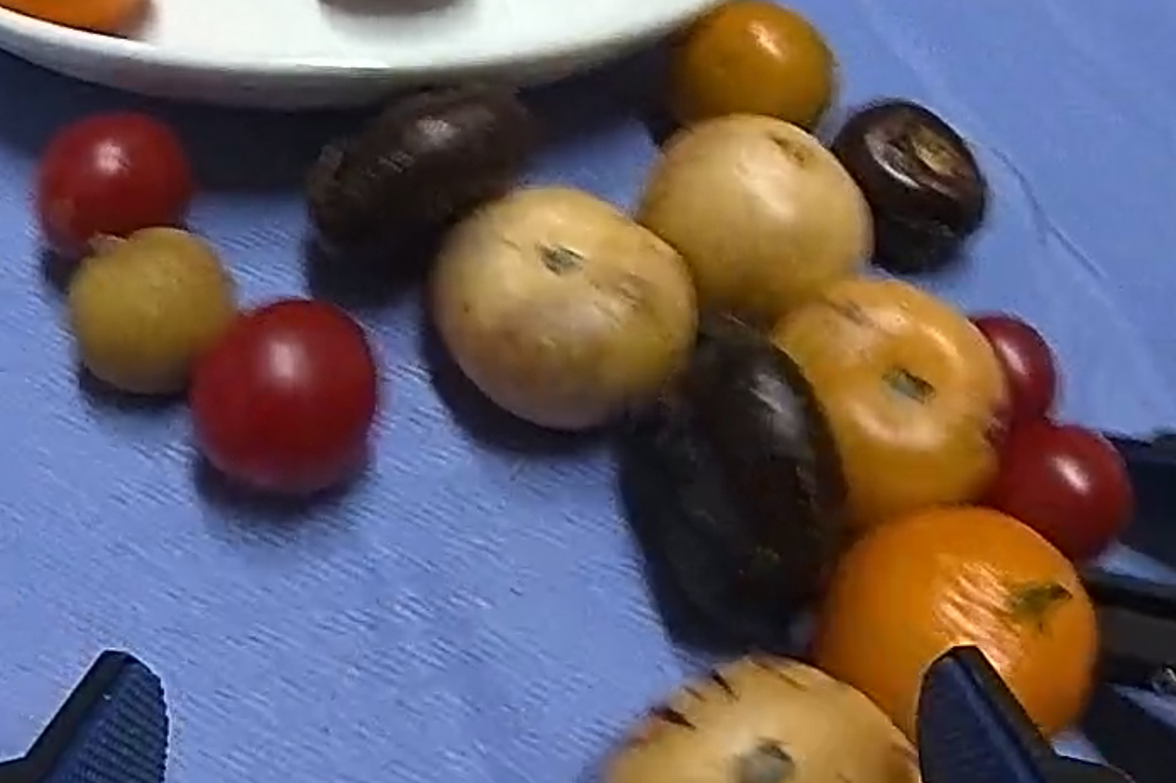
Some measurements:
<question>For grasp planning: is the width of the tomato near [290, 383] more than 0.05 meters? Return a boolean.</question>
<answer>false</answer>
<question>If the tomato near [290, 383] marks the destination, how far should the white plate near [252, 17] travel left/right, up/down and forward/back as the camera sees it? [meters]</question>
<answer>right: 0.03 meters, down: 0.08 meters and back: 0.07 meters</answer>
